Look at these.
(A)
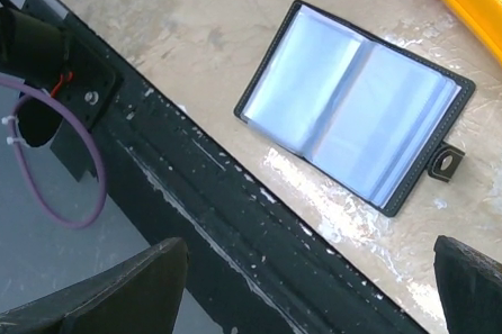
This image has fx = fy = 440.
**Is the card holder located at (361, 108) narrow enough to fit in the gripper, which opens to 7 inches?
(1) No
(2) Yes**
(2)

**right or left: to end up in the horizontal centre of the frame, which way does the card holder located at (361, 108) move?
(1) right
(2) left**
(2)

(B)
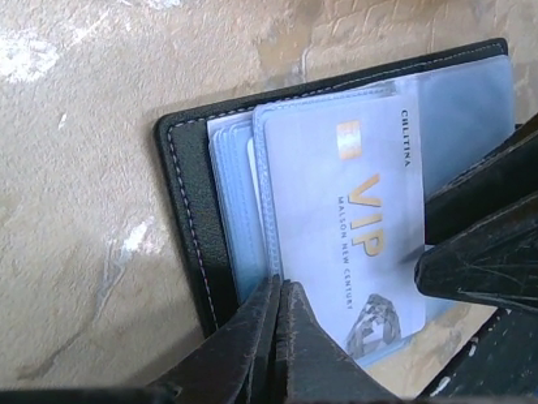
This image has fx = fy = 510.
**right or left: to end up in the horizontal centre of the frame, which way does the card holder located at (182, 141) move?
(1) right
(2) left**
(1)

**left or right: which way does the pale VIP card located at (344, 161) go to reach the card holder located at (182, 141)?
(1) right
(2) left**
(2)

